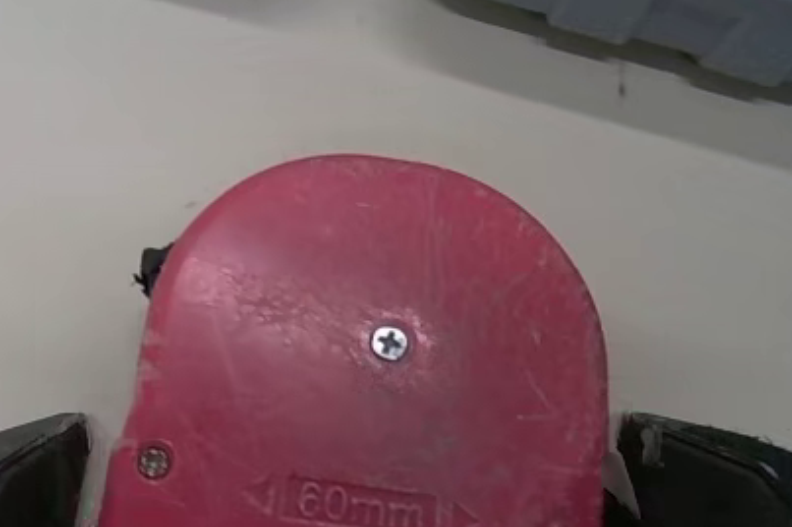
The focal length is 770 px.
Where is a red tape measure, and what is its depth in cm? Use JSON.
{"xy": [376, 384], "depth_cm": 8.4}
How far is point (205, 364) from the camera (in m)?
0.085
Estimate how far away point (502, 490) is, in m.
0.082
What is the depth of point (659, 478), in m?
0.093
